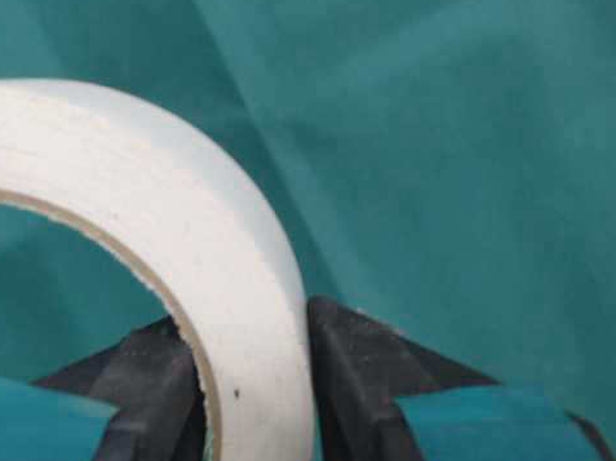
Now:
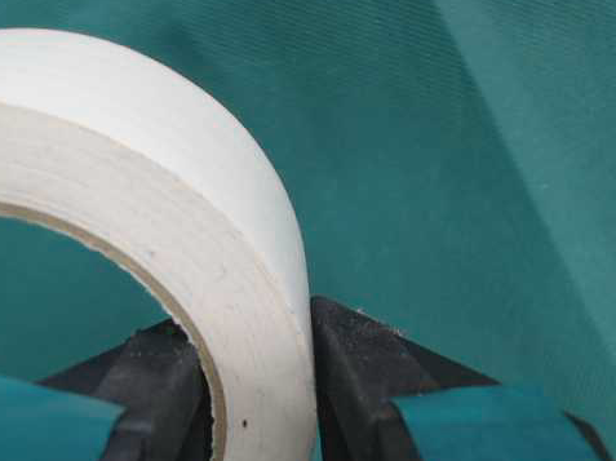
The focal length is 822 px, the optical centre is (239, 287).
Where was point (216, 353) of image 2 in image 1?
moved
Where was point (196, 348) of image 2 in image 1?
moved
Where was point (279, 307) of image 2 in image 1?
moved
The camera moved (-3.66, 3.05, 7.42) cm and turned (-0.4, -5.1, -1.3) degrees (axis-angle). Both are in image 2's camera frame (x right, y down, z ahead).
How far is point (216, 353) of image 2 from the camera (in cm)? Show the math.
Match in image 1: it moved, so can't triangulate
Depth ≈ 12.2 cm
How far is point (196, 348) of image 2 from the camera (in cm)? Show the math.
Match in image 1: it moved, so can't triangulate
Depth ≈ 12.2 cm
